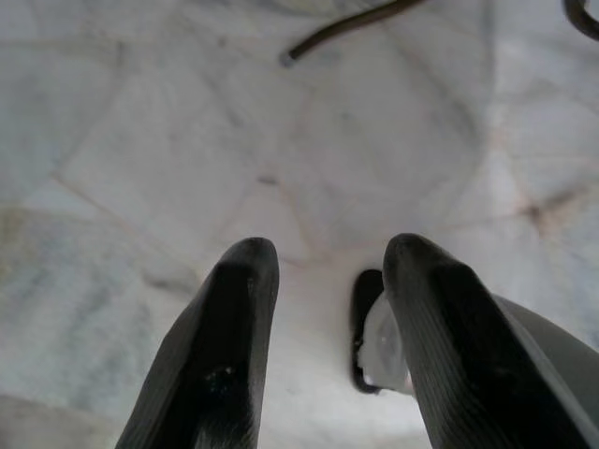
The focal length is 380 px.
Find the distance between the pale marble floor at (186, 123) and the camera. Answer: Maybe 27.9 inches.
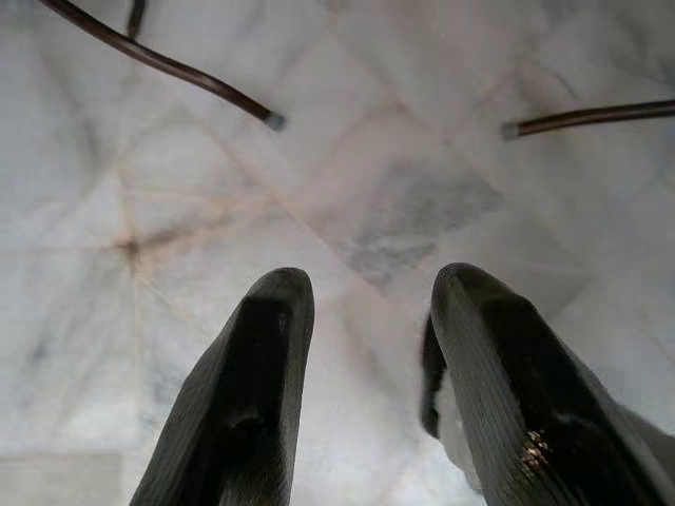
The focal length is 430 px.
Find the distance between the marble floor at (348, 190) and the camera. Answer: Maybe 26.9 inches.
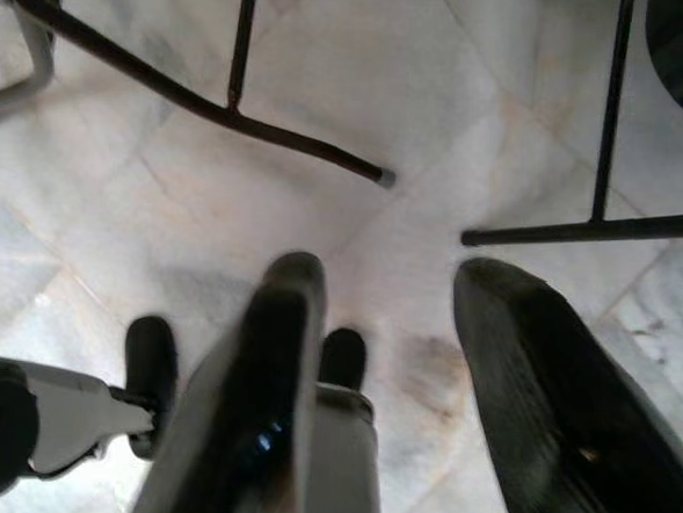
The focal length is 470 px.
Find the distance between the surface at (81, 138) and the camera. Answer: Maybe 27.5 inches.
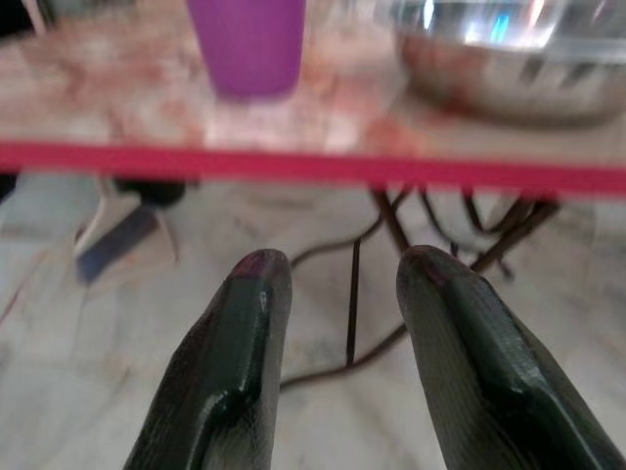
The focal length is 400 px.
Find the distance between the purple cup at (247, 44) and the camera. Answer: Maybe 8.1 inches.
